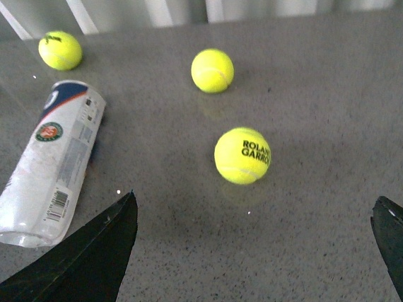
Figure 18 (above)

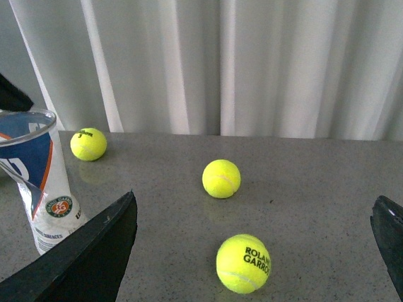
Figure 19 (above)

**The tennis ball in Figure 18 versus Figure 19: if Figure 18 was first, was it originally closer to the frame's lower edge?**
no

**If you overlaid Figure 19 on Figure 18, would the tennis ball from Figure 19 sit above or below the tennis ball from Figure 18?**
below

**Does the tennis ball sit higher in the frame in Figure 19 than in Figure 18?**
no

